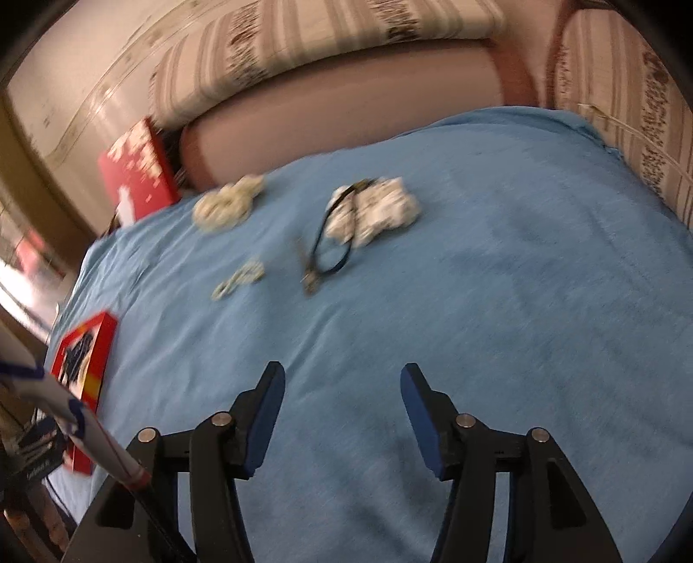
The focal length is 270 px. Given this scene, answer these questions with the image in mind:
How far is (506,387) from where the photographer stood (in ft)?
0.435

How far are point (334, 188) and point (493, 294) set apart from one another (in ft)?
0.778

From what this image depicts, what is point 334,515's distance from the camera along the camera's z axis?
0.119 metres

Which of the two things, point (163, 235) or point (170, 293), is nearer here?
point (170, 293)

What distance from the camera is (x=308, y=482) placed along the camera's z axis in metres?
0.136

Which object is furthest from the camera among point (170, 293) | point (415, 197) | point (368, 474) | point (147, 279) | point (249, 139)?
point (249, 139)

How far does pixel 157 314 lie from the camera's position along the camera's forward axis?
28.2 cm

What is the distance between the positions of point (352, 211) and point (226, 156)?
404 mm

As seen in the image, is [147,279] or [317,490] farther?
[147,279]

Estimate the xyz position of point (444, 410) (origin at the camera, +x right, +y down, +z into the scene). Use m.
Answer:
(0.034, 0.038, 0.080)

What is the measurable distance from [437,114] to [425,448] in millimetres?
507

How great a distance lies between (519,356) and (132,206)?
0.787 metres

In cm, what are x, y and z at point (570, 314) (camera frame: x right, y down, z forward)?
(16.3, 1.1, 13.7)

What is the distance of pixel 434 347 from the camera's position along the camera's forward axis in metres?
0.165

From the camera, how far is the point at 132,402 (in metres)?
0.214

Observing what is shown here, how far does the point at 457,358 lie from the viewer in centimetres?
15.5

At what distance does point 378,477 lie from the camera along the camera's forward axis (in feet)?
0.419

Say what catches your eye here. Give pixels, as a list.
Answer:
- pearl bracelet (238, 279)
